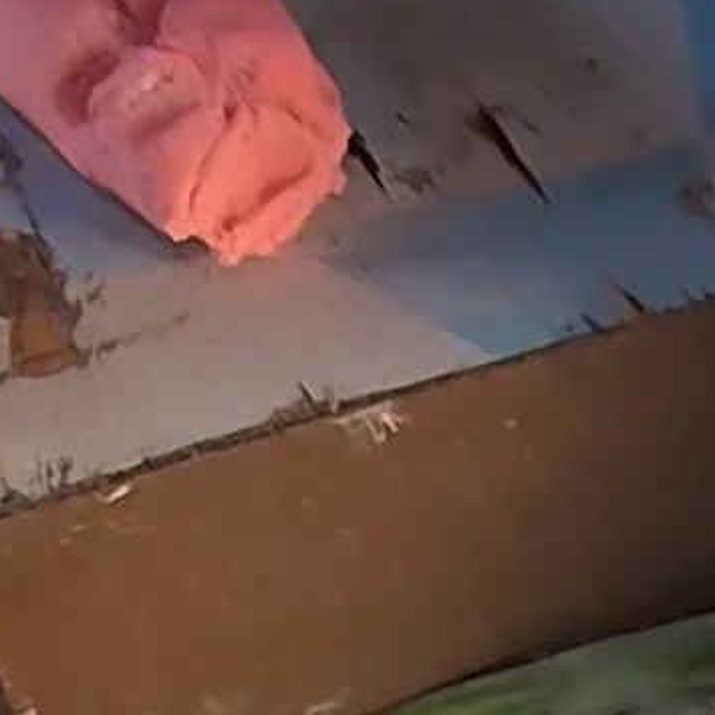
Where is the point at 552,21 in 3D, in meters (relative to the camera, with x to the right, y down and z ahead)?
(0.115, -0.195, 0.720)

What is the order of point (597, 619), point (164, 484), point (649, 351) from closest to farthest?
1. point (164, 484)
2. point (649, 351)
3. point (597, 619)

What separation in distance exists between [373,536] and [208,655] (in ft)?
0.31

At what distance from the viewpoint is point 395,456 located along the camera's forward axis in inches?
19.48

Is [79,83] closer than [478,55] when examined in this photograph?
Yes

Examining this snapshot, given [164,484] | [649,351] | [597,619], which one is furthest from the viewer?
[597,619]

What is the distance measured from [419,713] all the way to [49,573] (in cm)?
25.3

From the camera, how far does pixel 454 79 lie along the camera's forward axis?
659 mm

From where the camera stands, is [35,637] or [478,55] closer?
[35,637]

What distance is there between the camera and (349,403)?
0.47 metres

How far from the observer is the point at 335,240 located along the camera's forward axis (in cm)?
54.9

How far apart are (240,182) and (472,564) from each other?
0.21m

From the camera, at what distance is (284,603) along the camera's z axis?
0.54 meters

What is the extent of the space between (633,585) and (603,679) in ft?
0.18

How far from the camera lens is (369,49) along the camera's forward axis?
2.167ft

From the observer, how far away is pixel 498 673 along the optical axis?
2.110ft

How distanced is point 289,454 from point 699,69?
0.34m

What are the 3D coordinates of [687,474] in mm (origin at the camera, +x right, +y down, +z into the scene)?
(166, 59, 595)

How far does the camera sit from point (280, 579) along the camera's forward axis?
1.712 feet

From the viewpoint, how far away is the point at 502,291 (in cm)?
52.4

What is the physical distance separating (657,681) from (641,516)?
0.11 m

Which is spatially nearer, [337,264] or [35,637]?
[35,637]

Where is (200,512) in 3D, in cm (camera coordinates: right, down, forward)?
(-6.1, 6.1, 47.1)
